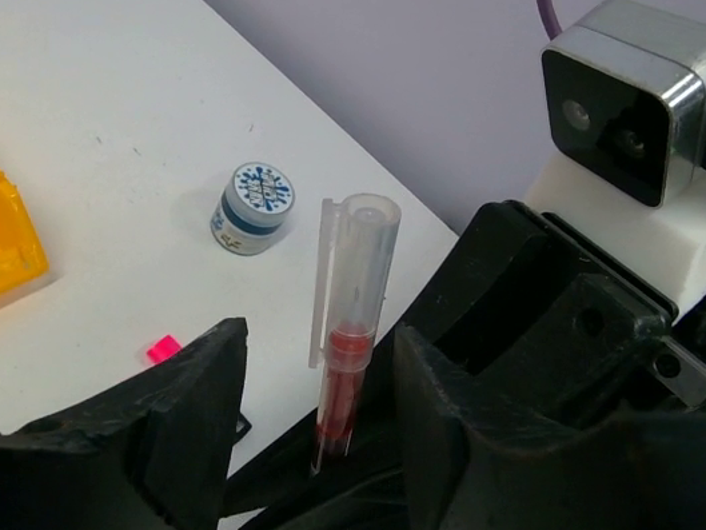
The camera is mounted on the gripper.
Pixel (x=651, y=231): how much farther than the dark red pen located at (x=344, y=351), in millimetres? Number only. 27
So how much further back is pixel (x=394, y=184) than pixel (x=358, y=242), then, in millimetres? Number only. 604
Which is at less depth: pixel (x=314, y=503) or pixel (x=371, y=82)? pixel (x=314, y=503)
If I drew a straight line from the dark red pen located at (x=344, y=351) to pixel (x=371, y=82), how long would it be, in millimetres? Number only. 644
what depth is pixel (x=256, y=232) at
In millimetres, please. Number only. 498
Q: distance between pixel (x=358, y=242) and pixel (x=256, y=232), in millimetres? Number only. 408
